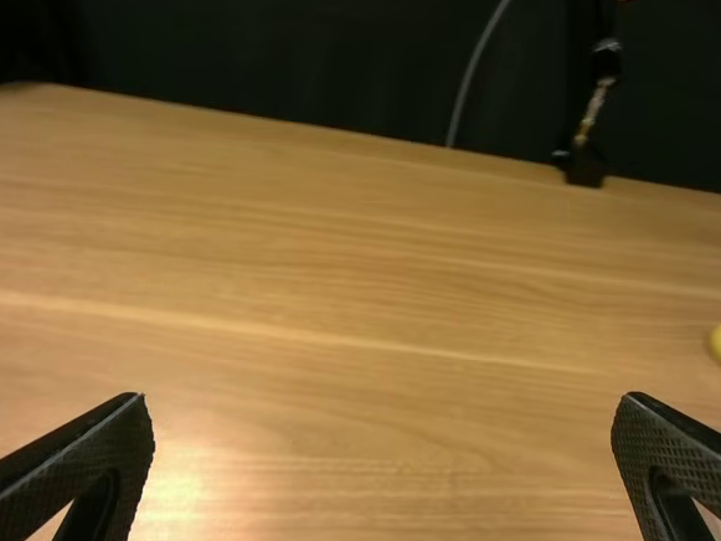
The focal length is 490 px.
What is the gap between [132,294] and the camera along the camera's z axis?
1.034ft

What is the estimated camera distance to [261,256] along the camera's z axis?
36.8 centimetres

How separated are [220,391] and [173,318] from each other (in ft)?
0.216

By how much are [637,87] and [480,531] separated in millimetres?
642

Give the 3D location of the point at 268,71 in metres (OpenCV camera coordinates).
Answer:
(-0.122, -0.265, 0.641)

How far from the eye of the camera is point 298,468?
238 mm

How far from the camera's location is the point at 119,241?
0.356 metres

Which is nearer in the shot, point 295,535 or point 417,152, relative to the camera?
point 295,535

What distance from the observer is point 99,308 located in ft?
0.991

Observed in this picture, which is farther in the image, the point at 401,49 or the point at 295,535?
the point at 401,49

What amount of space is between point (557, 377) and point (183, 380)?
229 millimetres

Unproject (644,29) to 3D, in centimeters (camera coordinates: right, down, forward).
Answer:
(36.5, -31.1, 59.9)

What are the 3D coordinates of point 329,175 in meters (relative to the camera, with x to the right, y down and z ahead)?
(-0.031, -0.096, 0.488)

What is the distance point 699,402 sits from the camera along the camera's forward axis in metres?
0.311

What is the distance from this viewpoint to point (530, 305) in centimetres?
36.7

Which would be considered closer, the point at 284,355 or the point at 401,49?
the point at 284,355

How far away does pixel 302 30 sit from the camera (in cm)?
60.8

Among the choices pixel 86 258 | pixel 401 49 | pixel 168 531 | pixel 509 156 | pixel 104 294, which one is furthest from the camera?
pixel 509 156

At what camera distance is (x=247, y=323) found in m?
0.311

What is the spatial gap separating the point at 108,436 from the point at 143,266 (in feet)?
0.954

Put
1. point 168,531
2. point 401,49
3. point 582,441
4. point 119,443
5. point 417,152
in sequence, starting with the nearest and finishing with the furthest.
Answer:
point 119,443, point 168,531, point 582,441, point 417,152, point 401,49

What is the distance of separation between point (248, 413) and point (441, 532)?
0.111 m

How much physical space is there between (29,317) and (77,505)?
0.269 metres
